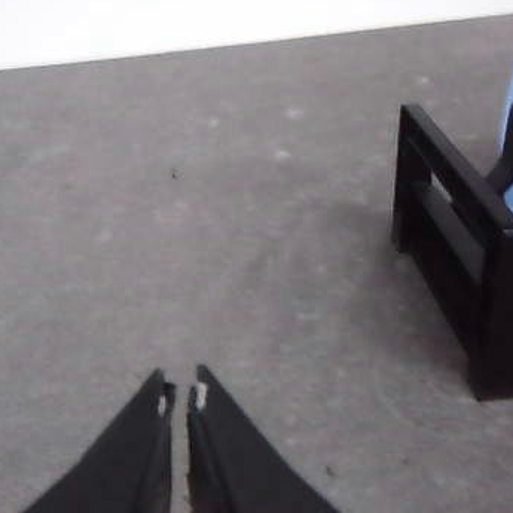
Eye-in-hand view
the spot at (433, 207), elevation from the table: 3.8 cm
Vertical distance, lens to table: 21.5 cm
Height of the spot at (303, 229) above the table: 0.0 cm
